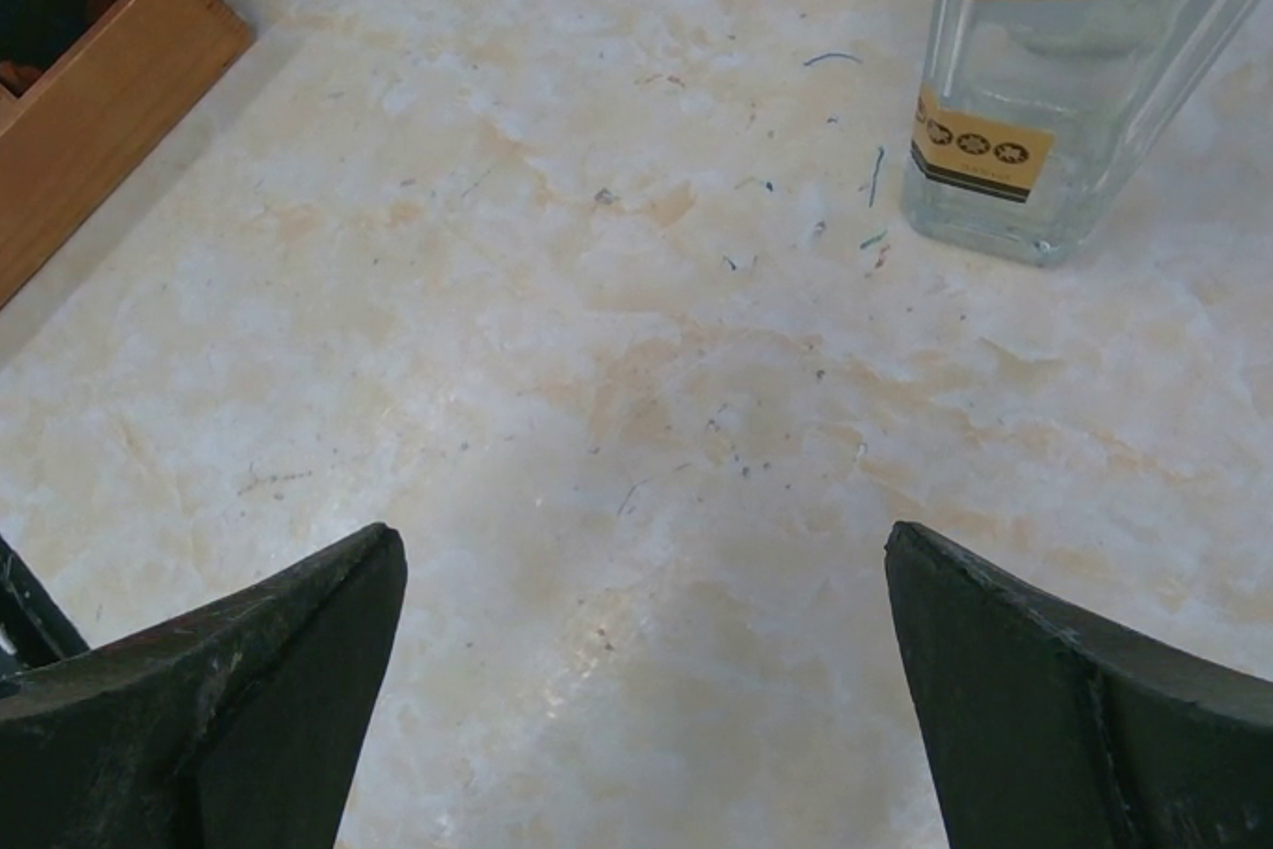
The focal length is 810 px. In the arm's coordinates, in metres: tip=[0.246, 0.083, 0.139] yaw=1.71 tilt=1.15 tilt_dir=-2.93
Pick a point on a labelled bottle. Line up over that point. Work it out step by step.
Labelled bottle: pixel (1069, 62)
Where the gripper would land: (714, 597)
Offset right in the image ≈ 0.096 m
Offset up in the image ≈ 0.113 m
Image right, in the arm's axes = (cos(yaw), sin(yaw)) = (cos(1.71), sin(1.71)) = (-0.139, 0.990)
Image up, in the arm's axes = (-sin(yaw), cos(yaw)) = (-0.990, -0.139)
Move = offset right · image right + offset up · image up = 0.096 · (-0.139, 0.990) + 0.113 · (-0.990, -0.139) = (-0.125, 0.079) m
Target = tip + move = (0.246, 0.083) + (-0.125, 0.079) = (0.121, 0.162) m
Distance to move = √((-0.125)² + 0.079²) = 0.148 m
Lined up before moving (within 0.02 m)? 0.148 ≥ 0.02, so no
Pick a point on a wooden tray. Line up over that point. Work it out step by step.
Wooden tray: pixel (0, 166)
Where the gripper would land: (714, 597)
Offset right in the image ≈ -0.282 m
Offset up in the image ≈ 0.170 m
Image right, in the arm's axes = (cos(yaw), sin(yaw)) = (cos(1.71), sin(1.71)) = (-0.139, 0.990)
Image up, in the arm's axes = (-sin(yaw), cos(yaw)) = (-0.990, -0.139)
Move = offset right · image right + offset up · image up = -0.282 · (-0.139, 0.990) + 0.170 · (-0.990, -0.139) = (-0.129, -0.303) m
Target = tip + move = (0.246, 0.083) + (-0.129, -0.303) = (0.117, -0.220) m
Distance to move = √((-0.129)² + (-0.303)²) = 0.329 m
Lined up before moving (within 0.02 m)? 0.329 ≥ 0.02, so no
